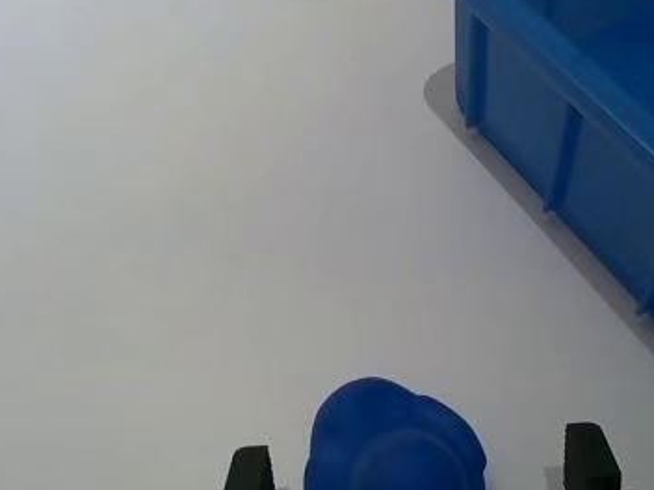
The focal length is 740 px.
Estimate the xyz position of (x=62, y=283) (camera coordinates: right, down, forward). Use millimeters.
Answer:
(-86, 12, 250)

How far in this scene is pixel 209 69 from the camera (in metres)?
0.300

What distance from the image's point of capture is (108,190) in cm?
27.0

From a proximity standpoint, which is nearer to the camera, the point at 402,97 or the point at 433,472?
the point at 433,472

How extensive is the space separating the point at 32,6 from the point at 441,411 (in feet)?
0.859

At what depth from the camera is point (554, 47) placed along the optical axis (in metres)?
0.185

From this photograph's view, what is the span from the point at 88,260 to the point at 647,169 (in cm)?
18.0

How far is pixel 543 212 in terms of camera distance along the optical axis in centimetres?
24.4

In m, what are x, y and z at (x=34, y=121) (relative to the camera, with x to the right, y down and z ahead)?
(-0.113, -0.048, 0.293)

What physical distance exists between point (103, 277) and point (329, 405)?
0.100m

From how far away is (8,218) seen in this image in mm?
267

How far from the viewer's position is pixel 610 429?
0.202 m

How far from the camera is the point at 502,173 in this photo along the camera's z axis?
0.839 feet

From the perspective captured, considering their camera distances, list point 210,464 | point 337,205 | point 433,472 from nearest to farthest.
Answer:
point 433,472
point 210,464
point 337,205

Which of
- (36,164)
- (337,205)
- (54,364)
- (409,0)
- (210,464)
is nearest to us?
(210,464)

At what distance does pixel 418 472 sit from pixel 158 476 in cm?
8.4

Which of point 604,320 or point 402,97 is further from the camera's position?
point 402,97

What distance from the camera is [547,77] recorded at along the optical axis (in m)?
0.188

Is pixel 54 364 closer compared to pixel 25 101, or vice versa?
pixel 54 364

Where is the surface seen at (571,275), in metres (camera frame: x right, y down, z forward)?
(0.078, 0.010, 0.230)

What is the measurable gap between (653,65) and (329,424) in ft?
0.616

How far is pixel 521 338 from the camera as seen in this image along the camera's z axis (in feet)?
0.722

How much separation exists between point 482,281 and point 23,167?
173mm
